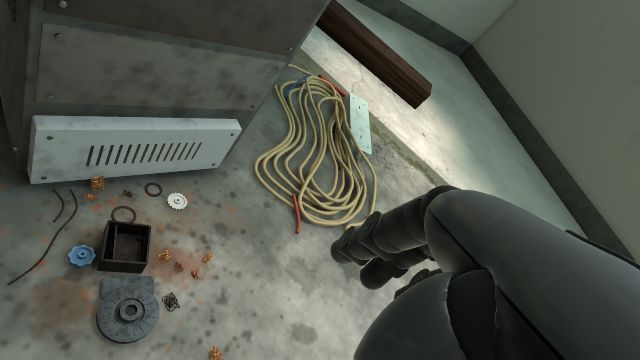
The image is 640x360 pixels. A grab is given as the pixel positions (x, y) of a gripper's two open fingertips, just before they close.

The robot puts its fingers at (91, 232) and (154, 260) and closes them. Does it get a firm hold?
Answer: Yes

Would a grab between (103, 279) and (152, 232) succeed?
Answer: Yes

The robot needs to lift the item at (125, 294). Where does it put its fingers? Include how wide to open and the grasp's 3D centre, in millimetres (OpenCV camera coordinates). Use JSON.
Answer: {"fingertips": [[87, 263], [152, 268]], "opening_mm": 75, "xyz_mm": [-254, 110, 468]}

